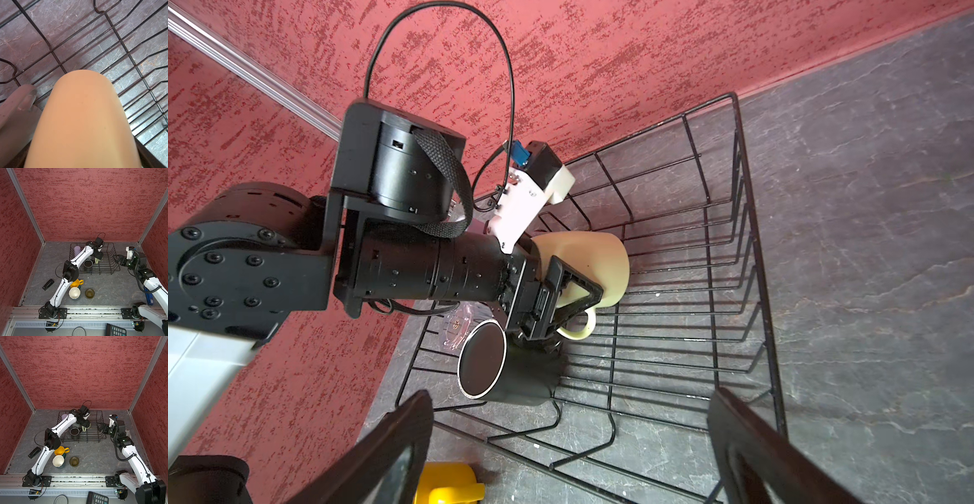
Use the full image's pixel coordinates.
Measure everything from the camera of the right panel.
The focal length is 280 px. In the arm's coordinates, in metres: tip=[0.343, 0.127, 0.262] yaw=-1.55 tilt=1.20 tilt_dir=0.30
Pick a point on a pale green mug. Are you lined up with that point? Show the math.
Pale green mug: at (597, 261)
Going straight down, the gripper lands at: (729, 453)
Offset right in the image: about -0.054 m
Offset up in the image: about 0.145 m
Image right, in the arm's axes = (cos(yaw), sin(yaw)) = (cos(-1.55), sin(-1.55)) = (0.021, -1.000)
Image up, in the arm's axes = (-sin(yaw), cos(yaw)) = (1.000, 0.021)
Move = offset right * image right + offset up * image up = -0.054 * (0.021, -1.000) + 0.145 * (1.000, 0.021) = (0.144, 0.057) m
New position = tip + move = (0.343, 0.127) + (0.144, 0.057) = (0.487, 0.184) m
Distance to move = sqrt(0.144^2 + 0.057^2) = 0.155 m
Lined up (within 0.02 m)? 0.155 >= 0.02, so no
